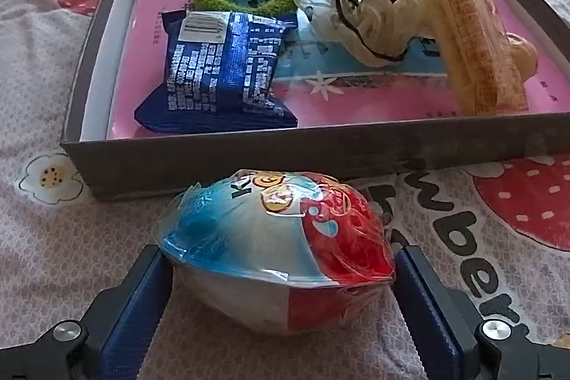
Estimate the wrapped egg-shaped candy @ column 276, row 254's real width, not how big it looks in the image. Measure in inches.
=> 2.4 in
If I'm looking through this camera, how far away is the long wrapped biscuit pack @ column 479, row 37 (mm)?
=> 160 mm
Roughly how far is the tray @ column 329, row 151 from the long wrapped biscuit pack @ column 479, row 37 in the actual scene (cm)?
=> 8.9 cm
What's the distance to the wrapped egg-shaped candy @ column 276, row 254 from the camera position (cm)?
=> 9.9 cm
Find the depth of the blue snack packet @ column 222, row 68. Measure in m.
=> 0.165 m
